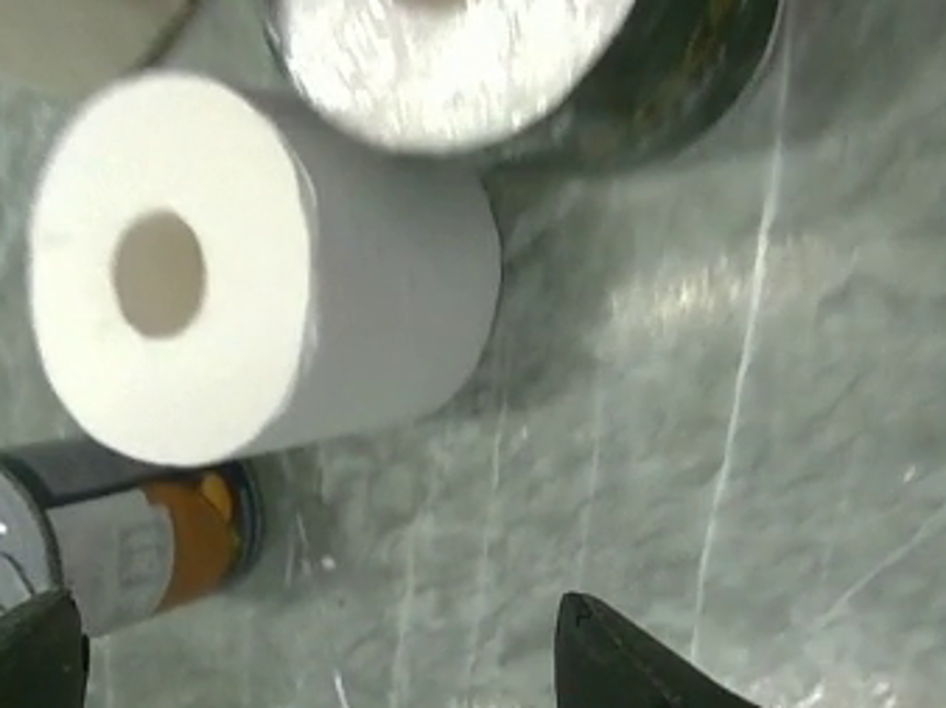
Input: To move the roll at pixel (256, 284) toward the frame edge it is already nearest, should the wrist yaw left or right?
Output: right
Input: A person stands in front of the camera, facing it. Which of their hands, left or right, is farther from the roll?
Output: left
